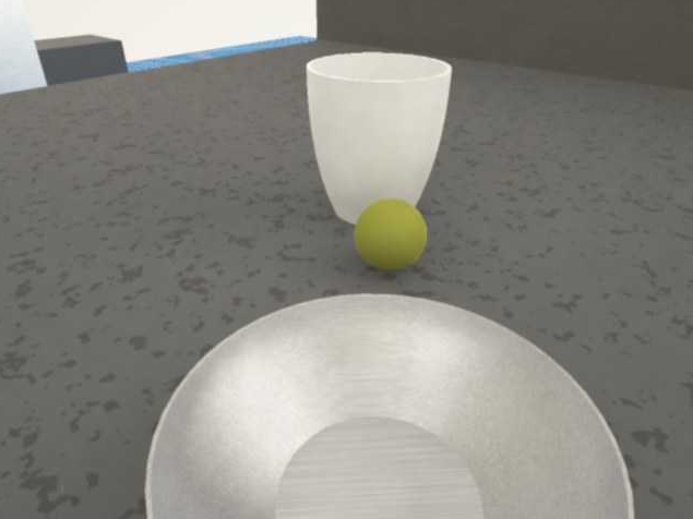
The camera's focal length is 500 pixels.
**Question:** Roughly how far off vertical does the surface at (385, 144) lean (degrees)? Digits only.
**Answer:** 5

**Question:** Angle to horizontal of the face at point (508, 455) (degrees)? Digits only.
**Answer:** 40

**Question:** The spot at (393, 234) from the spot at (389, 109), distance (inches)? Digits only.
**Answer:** 2.8

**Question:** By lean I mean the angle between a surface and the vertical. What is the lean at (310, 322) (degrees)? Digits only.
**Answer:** 29

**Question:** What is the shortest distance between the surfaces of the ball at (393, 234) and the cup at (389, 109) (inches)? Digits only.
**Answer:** 0.7

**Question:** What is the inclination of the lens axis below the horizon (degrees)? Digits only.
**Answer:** 32

